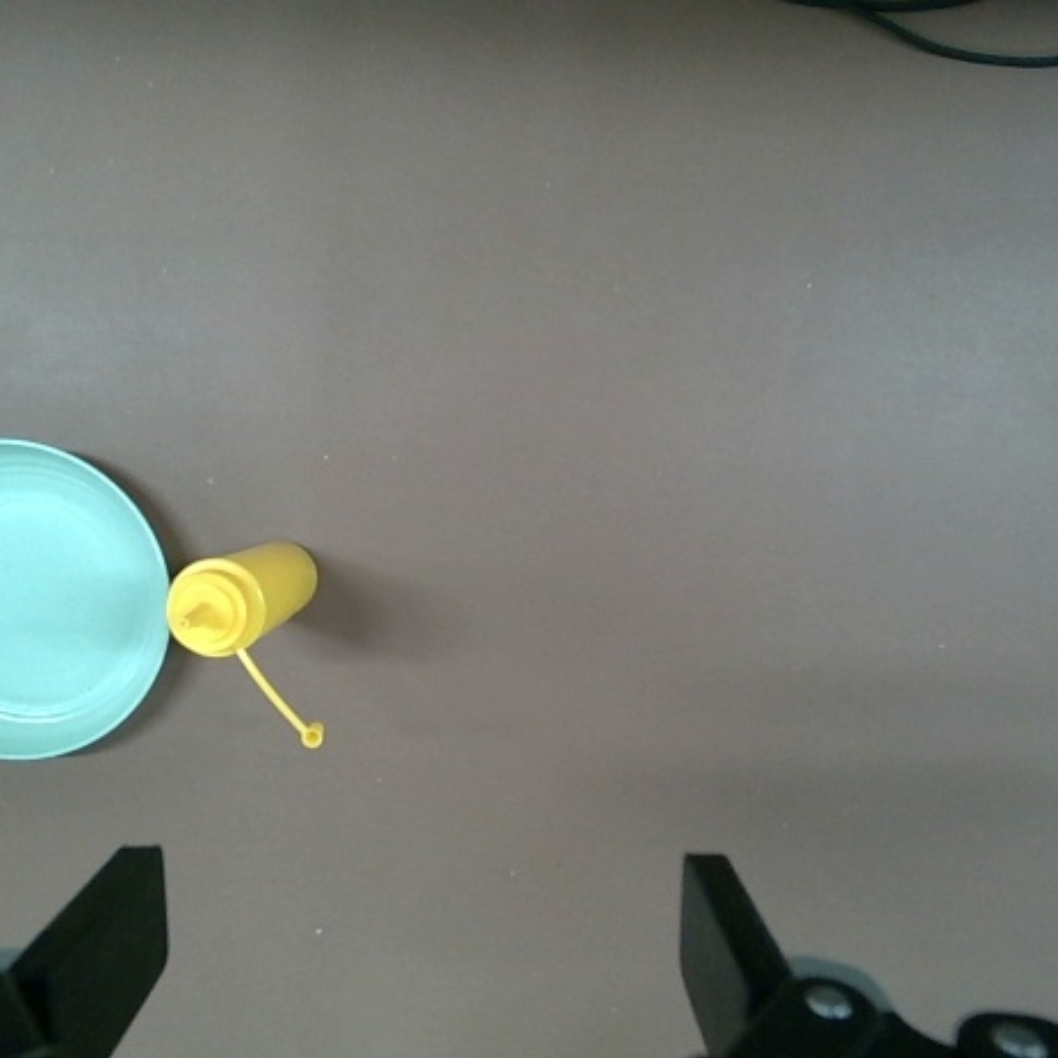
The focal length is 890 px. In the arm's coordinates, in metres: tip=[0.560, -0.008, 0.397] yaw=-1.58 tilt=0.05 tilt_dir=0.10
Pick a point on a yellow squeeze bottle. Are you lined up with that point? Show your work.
Yellow squeeze bottle: at (233, 598)
Going straight down, the gripper lands at: (469, 601)
Gap right in the picture ≈ -0.108 m
Gap up in the picture ≈ 0.021 m
Picture right, in the arm's axes = (cos(yaw), sin(yaw)) = (cos(-1.58), sin(-1.58)) = (-0.009, -1.000)
Picture up, in the arm's axes = (-sin(yaw), cos(yaw)) = (1.000, -0.009)
Move = gap right × picture right + gap up × picture up = -0.108 × (-0.009, -1.000) + 0.021 × (1.000, -0.009) = (0.022, 0.108) m
New position = tip + move = (0.560, -0.008) + (0.022, 0.108) = (0.582, 0.100) m
Distance to move = √(0.022² + 0.108²) = 0.110 m
Lined up (within 0.02 m)? 0.110 ≥ 0.02, so no
